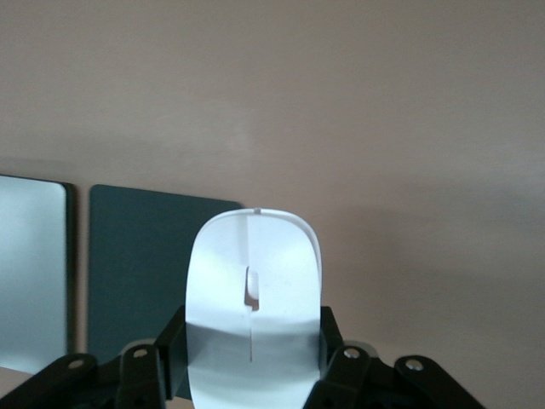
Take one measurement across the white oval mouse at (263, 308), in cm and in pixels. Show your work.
Actual size ≈ 5.8 cm
Edges: (186, 308), (319, 308)
Size in the image = 319 - 186 = 133 px
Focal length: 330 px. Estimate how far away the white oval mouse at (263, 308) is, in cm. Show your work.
Distance from the camera = focal length × actual size / size in the image = 330 × 5.8 / 133 = 14.4 cm
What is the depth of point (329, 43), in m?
0.27
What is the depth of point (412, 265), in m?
0.27
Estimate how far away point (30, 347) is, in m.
0.35
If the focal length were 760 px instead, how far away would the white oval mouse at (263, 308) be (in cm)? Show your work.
Distance from the camera = focal length × actual size / size in the image = 760 × 5.8 / 133 = 33.1 cm
